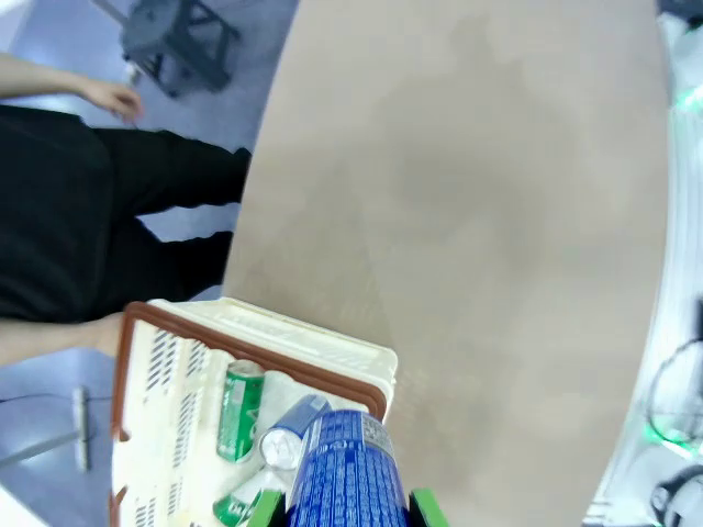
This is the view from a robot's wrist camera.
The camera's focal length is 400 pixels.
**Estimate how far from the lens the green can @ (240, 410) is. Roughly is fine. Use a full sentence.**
Looking through the camera, the green can @ (240, 410) is about 16 in away.

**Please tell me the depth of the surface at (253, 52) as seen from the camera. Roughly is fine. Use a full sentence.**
The range from the camera to the surface at (253, 52) is 48 in.

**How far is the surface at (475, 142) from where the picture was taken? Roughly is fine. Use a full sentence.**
The picture puts the surface at (475, 142) at a depth of 17 in.

